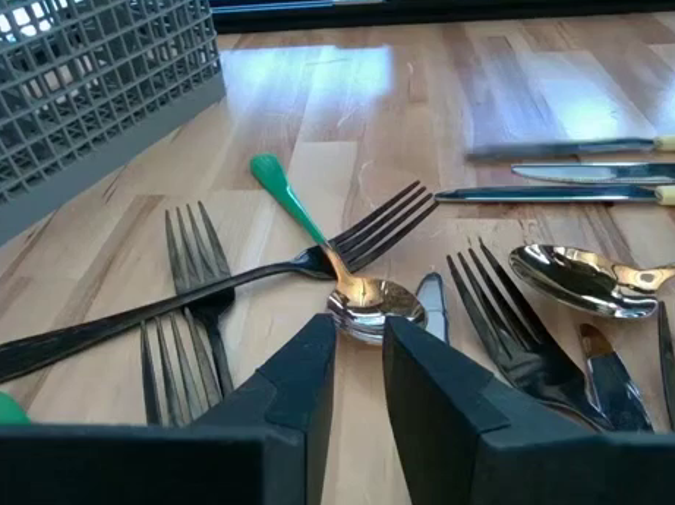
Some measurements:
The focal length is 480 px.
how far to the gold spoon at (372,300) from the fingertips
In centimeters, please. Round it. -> 8 cm
